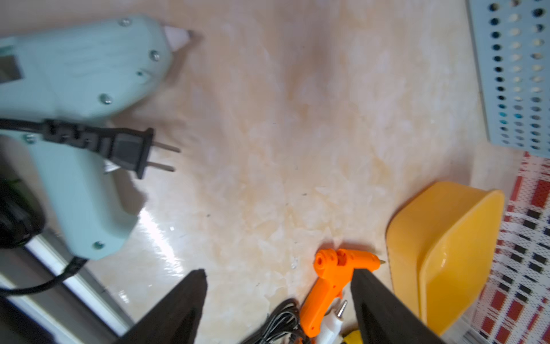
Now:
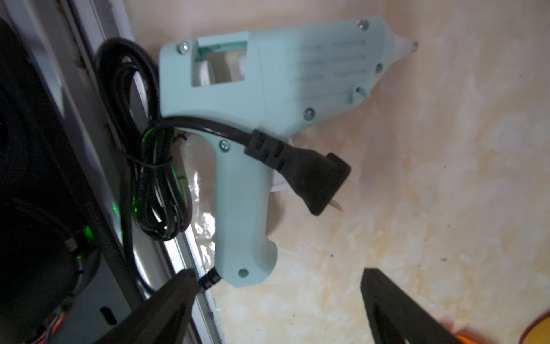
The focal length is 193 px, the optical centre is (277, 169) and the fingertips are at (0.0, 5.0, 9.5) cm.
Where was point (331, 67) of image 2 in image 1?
[106, 58]
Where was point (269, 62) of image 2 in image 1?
[47, 61]
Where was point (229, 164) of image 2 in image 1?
[41, 154]
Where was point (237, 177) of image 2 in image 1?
[56, 164]
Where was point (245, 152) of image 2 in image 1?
[45, 139]
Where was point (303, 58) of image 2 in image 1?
[76, 53]
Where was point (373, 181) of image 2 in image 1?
[219, 146]
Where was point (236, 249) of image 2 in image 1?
[81, 228]
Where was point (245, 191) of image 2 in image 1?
[71, 175]
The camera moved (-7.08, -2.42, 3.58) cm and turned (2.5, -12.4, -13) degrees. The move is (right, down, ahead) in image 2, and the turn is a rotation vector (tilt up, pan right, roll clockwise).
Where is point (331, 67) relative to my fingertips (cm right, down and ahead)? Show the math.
Same point in image 1: (106, 58)
Lens distortion: small
Corrected for the turn = (106, 58) rotated by (-2.5, 12.4, 13) degrees = (195, 57)
Shift in x = 195 − 331 = -136 px
Pixels from centre = 195 − 277 = -82 px
Depth = (focal length × move right − pixels from centre × move ahead) ÷ shift = (193 × (-7.08) − (-82) × 3.58) ÷ (-136) = (-1366.44 − (-293.56)) ÷ (-136) = -1072.88 ÷ (-136) = 7.9 cm
Right of the camera ≈ 2.2 cm
Down from the camera ≈ -4.0 cm
Offset = (right, down, depth) − fingertips = (2.2, -4.0, 7.9) − (0.0, 5.0, 9.5) = (2.2, -9.0, -1.6) cm
Between the fingers? no
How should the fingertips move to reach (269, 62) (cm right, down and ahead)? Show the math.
Same point in image 1: (47, 61)
Lens distortion: small
Corrected for the turn = (47, 61) rotated by (-2.5, 12.4, 13) degrees = (153, 55)
Shift in x = 153 − 269 = -116 px
Pixels from centre = 153 − 277 = -124 px
Depth = (focal length × move right − pixels from centre × move ahead) ÷ shift = (193 × (-7.08) − (-124) × 3.58) ÷ (-116) = (-1366.44 − (-443.92)) ÷ (-116) = -922.52 ÷ (-116) = 8.0 cm
Right of the camera ≈ -0.3 cm
Down from the camera ≈ -4.2 cm
Offset = (right, down, depth) − fingertips = (-0.3, -4.2, 8.0) − (0.0, 5.0, 9.5) = (-0.3, -9.2, -1.5) cm
Between the fingers? no
